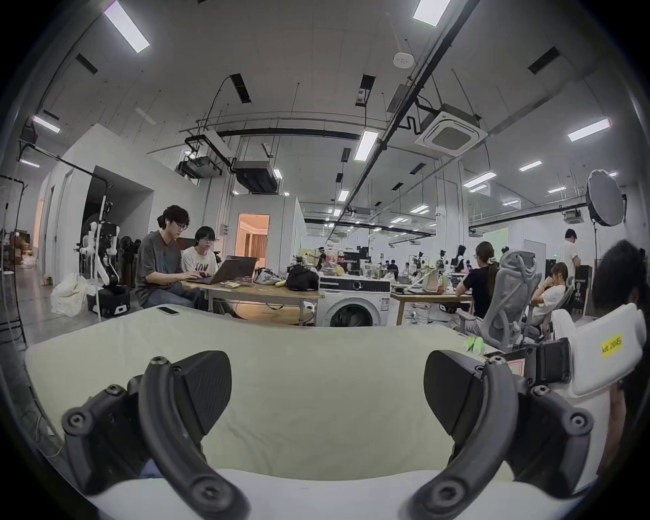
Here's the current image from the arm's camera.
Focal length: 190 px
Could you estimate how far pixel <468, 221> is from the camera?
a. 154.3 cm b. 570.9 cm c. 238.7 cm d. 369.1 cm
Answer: b.
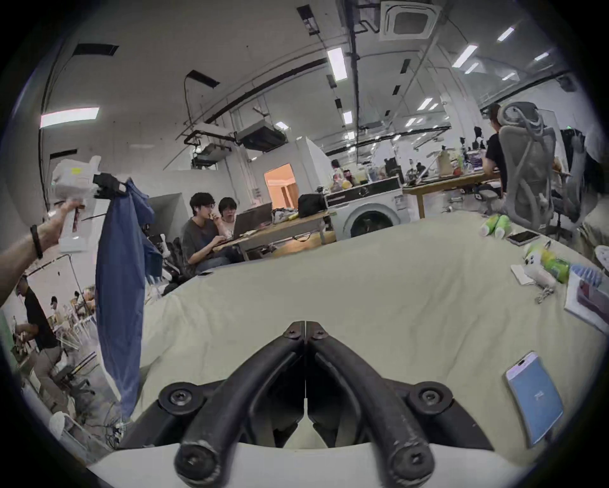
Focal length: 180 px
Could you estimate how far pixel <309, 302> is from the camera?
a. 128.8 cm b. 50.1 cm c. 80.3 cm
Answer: b.
